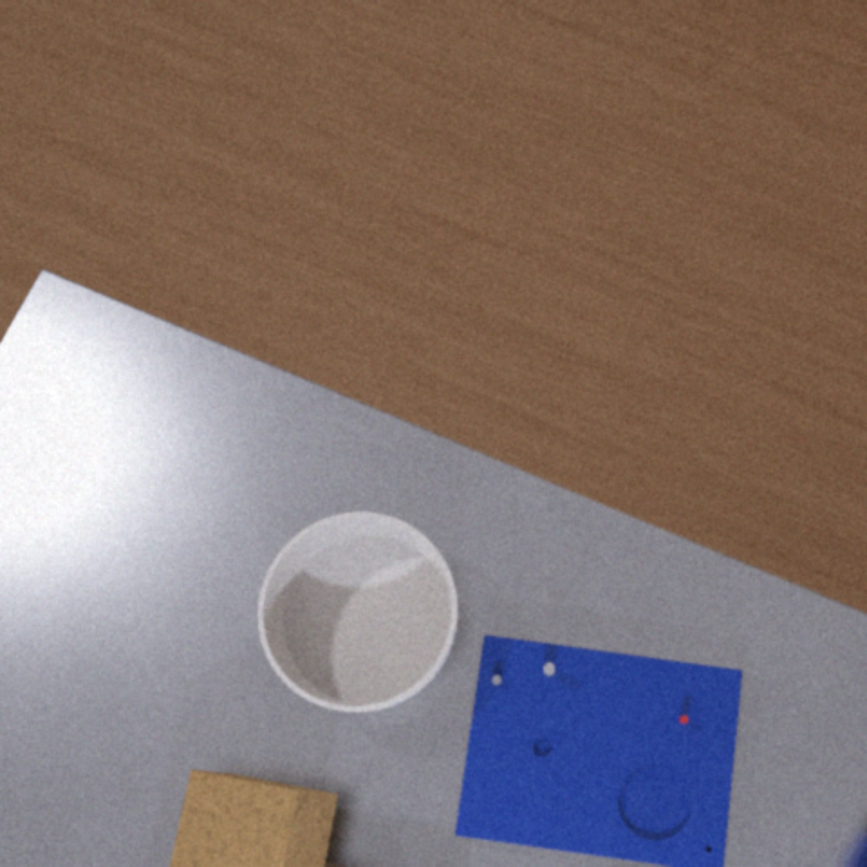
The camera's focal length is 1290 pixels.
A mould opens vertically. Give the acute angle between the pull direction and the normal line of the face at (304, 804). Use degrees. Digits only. 63
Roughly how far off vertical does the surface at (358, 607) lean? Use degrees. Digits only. 90
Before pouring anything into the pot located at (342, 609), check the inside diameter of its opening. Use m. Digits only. 0.122
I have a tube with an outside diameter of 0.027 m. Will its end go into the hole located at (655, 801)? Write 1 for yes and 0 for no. 1
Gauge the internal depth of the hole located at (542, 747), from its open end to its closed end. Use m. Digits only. 0.004
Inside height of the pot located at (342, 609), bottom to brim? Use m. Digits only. 0.052
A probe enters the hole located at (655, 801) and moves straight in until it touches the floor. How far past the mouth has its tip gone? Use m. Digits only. 0.004
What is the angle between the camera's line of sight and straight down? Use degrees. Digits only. 15
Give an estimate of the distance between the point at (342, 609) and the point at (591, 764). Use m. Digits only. 0.198
